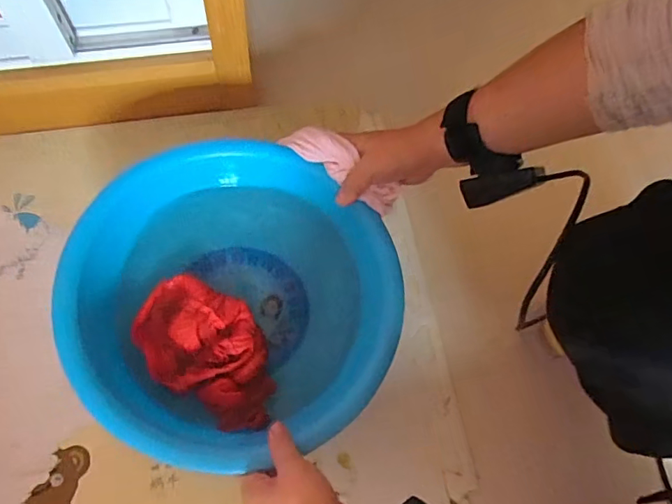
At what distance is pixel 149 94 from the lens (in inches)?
25.86

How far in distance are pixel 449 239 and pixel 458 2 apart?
0.668 m

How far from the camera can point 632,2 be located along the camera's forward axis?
325 millimetres

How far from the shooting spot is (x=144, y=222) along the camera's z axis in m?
0.534

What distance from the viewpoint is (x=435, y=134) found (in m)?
0.487

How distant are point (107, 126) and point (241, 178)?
260 millimetres

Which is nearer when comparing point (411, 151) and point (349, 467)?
point (411, 151)

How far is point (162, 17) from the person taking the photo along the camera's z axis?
632 mm

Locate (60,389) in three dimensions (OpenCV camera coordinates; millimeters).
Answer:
(-317, 159, 563)

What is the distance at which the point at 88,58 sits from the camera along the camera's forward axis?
1.986 feet

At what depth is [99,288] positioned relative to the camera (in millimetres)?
499

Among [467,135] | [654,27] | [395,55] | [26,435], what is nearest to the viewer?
[654,27]

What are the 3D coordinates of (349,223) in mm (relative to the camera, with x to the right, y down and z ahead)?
(15, -32, 556)

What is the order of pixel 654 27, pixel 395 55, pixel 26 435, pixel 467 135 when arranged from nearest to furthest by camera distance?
pixel 654 27
pixel 467 135
pixel 26 435
pixel 395 55

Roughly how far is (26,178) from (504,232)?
0.636 meters

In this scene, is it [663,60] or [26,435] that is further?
[26,435]

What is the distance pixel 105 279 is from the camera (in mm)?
506

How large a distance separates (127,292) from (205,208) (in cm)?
12.7

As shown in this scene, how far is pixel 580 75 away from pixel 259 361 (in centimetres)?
38.0

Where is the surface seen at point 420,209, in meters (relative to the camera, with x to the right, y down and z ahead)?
(0.110, -0.056, 0.670)

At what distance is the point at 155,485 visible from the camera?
0.538 meters

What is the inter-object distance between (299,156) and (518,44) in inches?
33.43

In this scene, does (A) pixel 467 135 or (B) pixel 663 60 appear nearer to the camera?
(B) pixel 663 60
